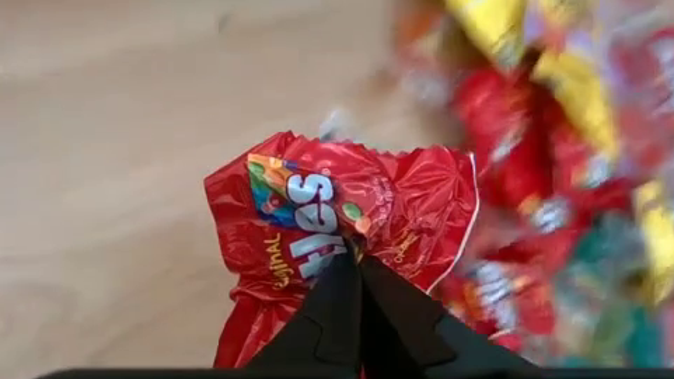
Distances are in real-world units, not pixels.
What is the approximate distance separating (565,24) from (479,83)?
2.86 inches

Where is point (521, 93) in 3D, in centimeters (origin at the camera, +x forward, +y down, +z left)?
(24.7, -5.1, -9.8)

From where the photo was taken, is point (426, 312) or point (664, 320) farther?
point (664, 320)

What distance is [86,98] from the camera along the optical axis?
0.573 ft

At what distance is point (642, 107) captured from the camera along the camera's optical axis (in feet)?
0.963

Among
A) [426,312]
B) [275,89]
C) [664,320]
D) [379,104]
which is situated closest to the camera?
[426,312]

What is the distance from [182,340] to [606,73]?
273 mm

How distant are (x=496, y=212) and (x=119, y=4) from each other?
202 mm

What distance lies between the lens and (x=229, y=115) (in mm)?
198

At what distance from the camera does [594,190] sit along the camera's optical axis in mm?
250

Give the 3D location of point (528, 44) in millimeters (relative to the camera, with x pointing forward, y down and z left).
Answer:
(250, -78, -103)

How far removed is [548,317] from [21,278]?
249mm

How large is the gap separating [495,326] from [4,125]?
0.763ft

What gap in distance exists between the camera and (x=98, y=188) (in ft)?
0.567

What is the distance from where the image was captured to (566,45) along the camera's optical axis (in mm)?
258

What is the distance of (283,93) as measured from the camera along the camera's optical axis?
0.210 metres

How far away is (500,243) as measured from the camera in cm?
23.5

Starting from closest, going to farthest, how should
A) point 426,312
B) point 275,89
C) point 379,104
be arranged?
point 426,312, point 275,89, point 379,104

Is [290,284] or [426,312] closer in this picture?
[426,312]

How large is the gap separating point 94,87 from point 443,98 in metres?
0.164

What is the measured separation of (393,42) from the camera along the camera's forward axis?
0.239 metres

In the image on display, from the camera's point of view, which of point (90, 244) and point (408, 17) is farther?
point (408, 17)

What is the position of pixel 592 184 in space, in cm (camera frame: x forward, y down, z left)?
(24.5, -0.2, -13.4)
